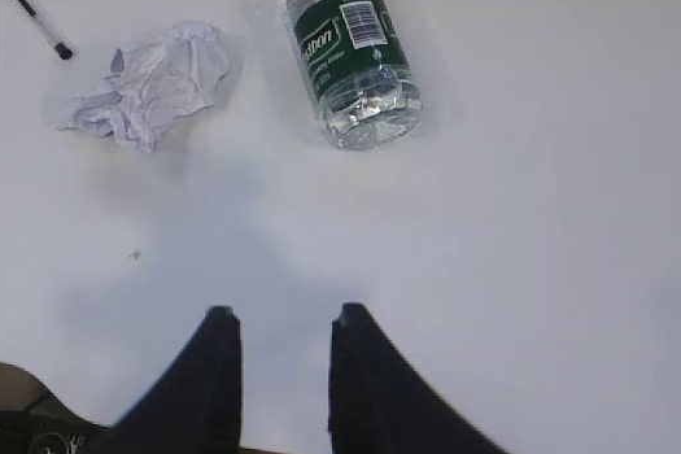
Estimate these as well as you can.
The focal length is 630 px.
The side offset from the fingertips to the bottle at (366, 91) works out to 5.3 cm right.
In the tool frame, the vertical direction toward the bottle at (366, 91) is down.
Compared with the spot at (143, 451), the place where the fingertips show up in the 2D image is higher.
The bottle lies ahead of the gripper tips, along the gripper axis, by 26.2 cm.
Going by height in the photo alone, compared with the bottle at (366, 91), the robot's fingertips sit lower.
